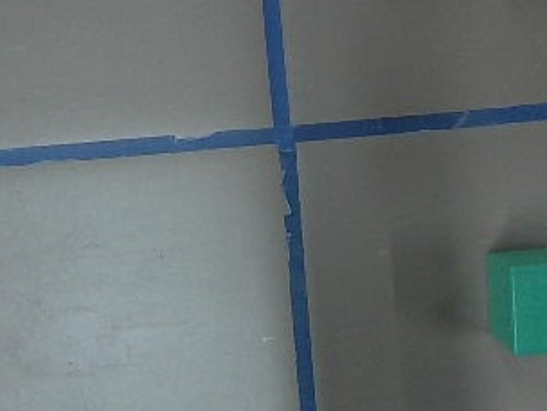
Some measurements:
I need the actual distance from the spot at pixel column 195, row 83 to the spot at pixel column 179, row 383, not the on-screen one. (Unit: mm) About 176 millimeters
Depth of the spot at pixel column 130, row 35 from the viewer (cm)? About 47.4 centimeters
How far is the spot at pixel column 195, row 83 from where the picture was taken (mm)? About 477 millimeters
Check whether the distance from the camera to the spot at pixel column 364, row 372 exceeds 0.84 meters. No
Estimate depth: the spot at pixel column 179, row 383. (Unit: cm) About 49.7 centimeters
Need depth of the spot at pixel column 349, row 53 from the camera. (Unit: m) About 0.477 meters
